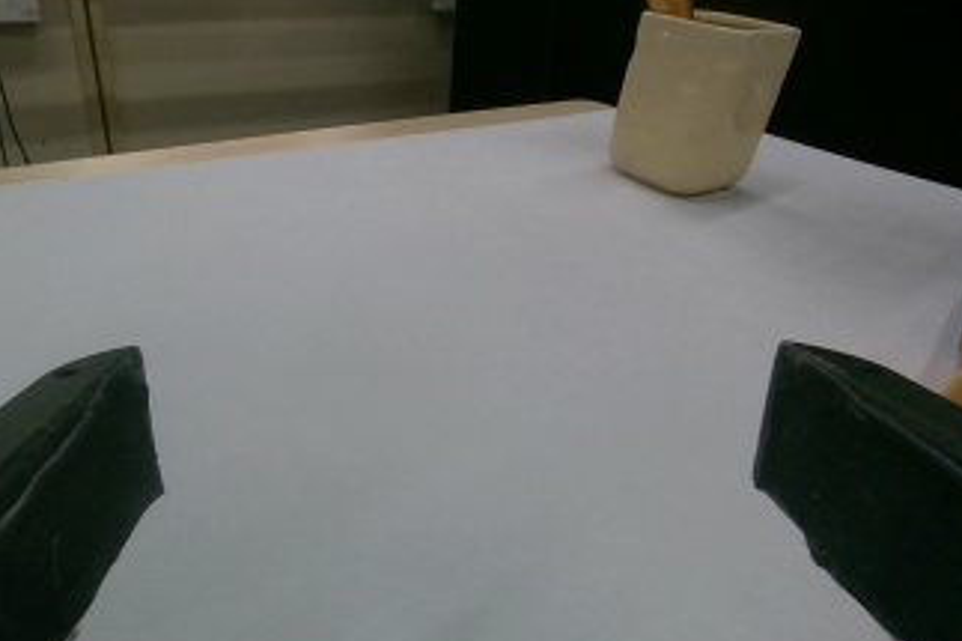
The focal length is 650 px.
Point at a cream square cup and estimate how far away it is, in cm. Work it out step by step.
Pixel: (707, 67)
Edge pixels: (624, 80), (767, 119)
Size in the image = √((767 - 624)² + (119 - 80)²) = 148 px
Actual size ≈ 10.0 cm
Distance = focal length · actual size / size in the image = 650 · 10.0 / 148 = 43.9 cm
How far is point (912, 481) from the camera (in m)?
0.068
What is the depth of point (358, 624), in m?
0.167
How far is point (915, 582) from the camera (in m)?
0.069
